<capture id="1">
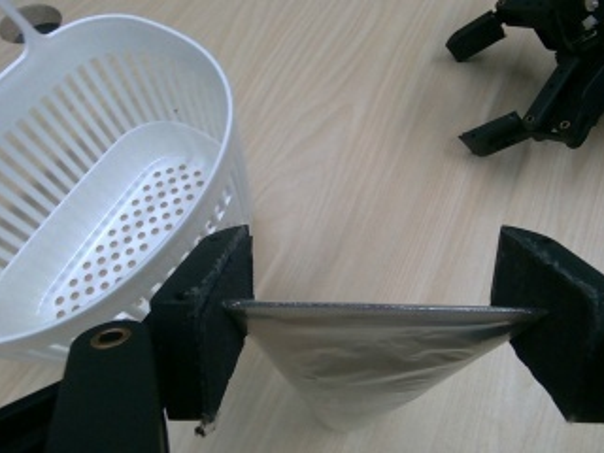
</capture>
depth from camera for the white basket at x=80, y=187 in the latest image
~24.9 cm
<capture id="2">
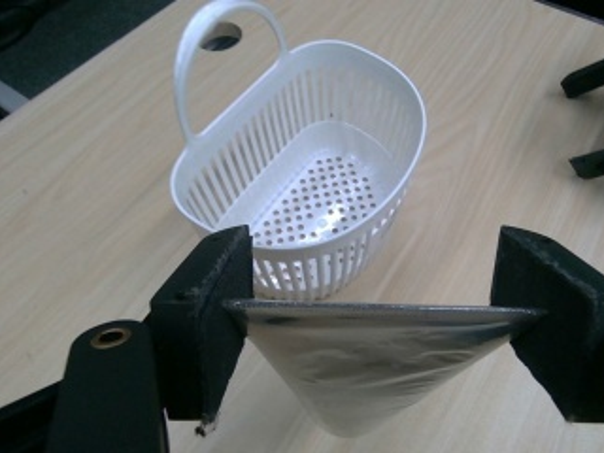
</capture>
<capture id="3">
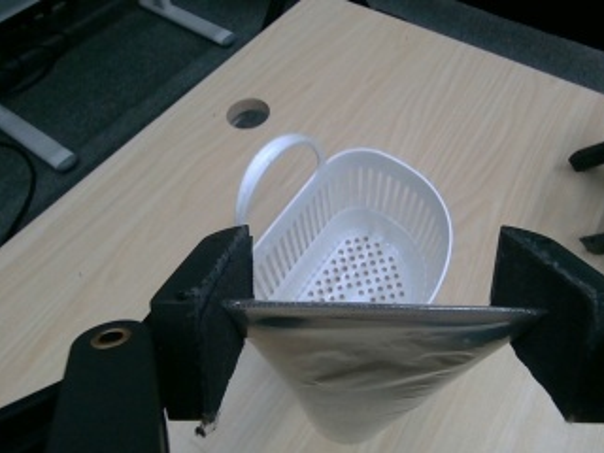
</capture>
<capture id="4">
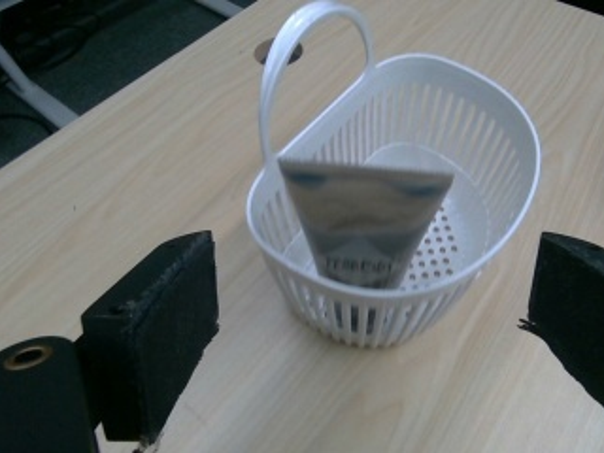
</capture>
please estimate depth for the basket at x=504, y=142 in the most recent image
~22.6 cm
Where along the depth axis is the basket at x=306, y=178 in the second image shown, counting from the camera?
~34.0 cm
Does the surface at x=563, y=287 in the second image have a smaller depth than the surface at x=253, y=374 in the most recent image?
yes
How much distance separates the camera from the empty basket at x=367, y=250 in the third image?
~36.9 cm
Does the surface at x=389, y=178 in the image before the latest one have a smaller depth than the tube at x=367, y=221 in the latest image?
no
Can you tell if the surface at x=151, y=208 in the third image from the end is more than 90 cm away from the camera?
no
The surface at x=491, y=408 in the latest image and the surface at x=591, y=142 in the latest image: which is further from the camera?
the surface at x=591, y=142 in the latest image
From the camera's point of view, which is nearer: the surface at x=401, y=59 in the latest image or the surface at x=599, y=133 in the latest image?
the surface at x=401, y=59 in the latest image
